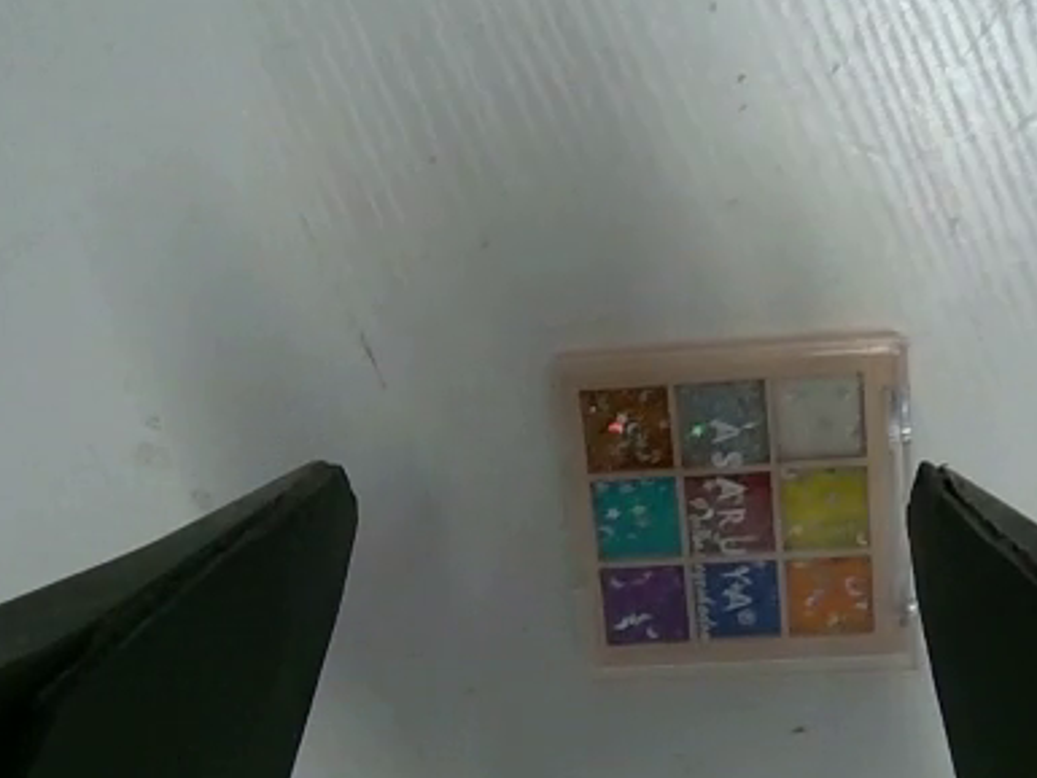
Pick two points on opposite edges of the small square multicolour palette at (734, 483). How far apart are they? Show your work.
Actual size ≈ 6.8 cm
Opposite edges: (731, 345), (738, 660)
Size in pixels = √((738 − 731)² + (660 − 345)²) = 315 px
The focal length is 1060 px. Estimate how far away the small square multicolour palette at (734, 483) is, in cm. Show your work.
Distance from the camera = focal length × actual size / size in pixels = 1060 × 6.8 / 315 = 22.9 cm
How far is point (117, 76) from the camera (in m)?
0.207
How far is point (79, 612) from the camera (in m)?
0.091
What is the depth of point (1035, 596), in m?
0.100
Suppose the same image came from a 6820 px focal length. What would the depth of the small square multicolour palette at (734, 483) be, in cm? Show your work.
Distance from the camera = focal length × actual size / size in pixels = 6820 × 6.8 / 315 = 147.2 cm
